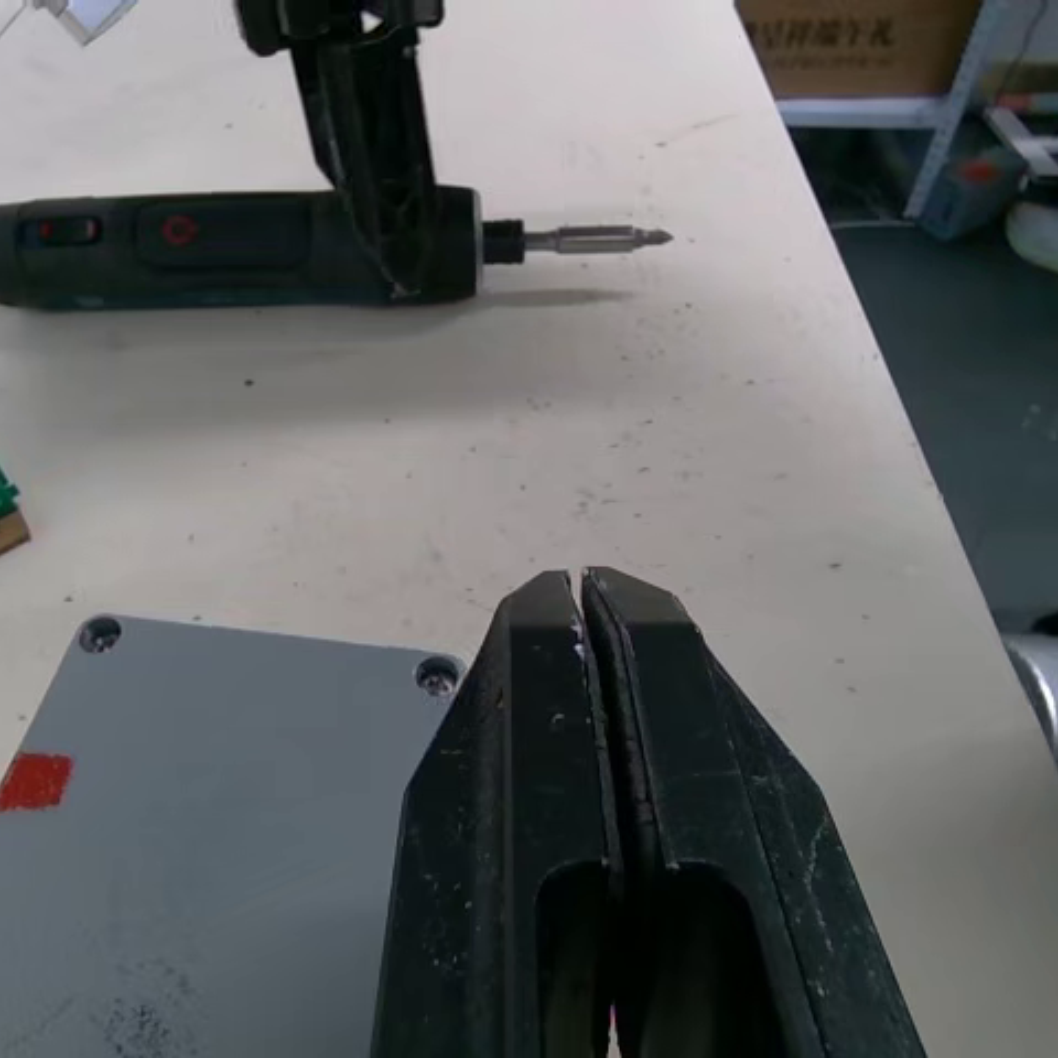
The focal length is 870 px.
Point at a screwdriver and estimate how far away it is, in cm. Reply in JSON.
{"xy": [265, 247], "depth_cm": 27.8}
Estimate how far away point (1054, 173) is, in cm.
134.0
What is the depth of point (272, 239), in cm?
27.8
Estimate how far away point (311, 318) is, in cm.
29.7
